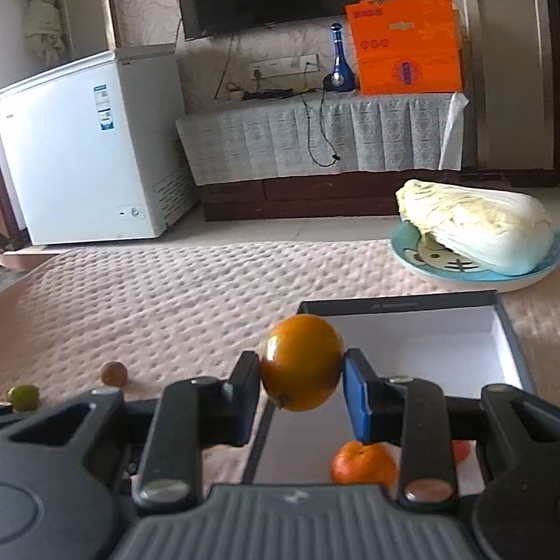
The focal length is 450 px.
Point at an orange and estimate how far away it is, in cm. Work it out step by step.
Position in the image: (302, 362)
Opposite edges: (295, 411), (308, 314)
Apparent span = √((308 − 295)² + (411 − 314)²) = 98 px
Physical span ≈ 3.0 cm
Depth = focal length × physical span / apparent span = 450 × 3.0 / 98 = 13.8 cm
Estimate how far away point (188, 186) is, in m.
2.160
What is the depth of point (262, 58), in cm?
208.6
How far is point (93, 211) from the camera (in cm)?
193.1
